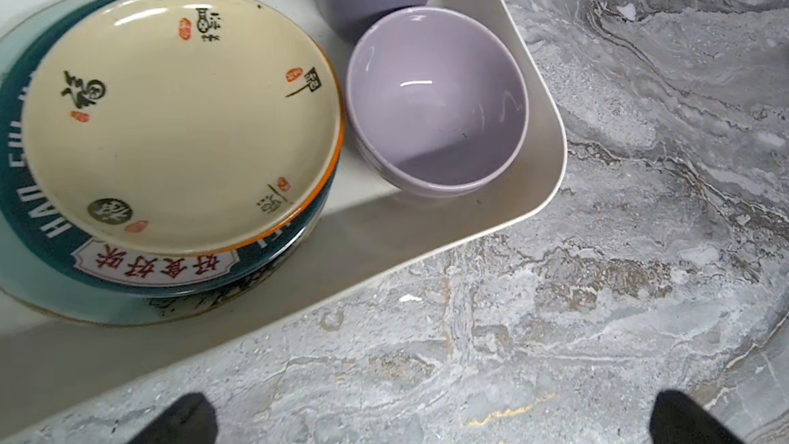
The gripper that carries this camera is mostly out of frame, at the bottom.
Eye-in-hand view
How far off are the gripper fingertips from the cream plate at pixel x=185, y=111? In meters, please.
Approximately 0.242 meters.
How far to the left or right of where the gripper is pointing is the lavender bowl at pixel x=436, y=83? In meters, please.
Looks like 0.002 meters right.
